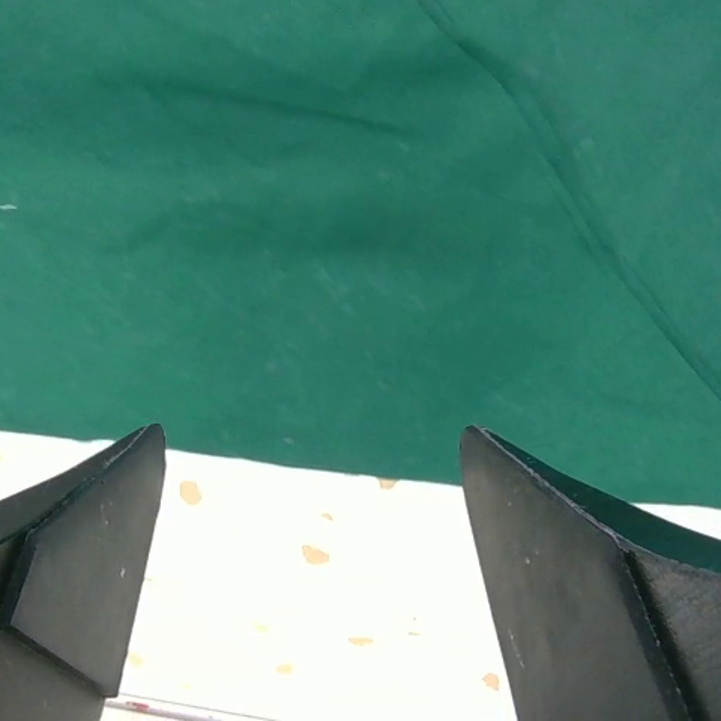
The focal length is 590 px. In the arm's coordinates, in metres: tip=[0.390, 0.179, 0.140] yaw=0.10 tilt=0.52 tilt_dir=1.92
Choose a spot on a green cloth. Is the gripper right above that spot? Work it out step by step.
Green cloth: at (320, 233)
Where the gripper would land: (349, 324)
Offset right in the image ≈ -0.011 m
Offset up in the image ≈ 0.036 m
Image right, in the arm's axes = (cos(yaw), sin(yaw)) = (cos(0.10), sin(0.10)) = (0.995, 0.100)
Image up, in the arm's axes = (-sin(yaw), cos(yaw)) = (-0.100, 0.995)
Move = offset right · image right + offset up · image up = -0.011 · (0.995, 0.100) + 0.036 · (-0.100, 0.995) = (-0.015, 0.035) m
Goal = tip + move = (0.390, 0.179) + (-0.015, 0.035) = (0.375, 0.214) m
Length of the move = √((-0.015)² + 0.035²) = 0.038 m
Lined up (within 0.02 m)? 0.038 ≥ 0.02, so no
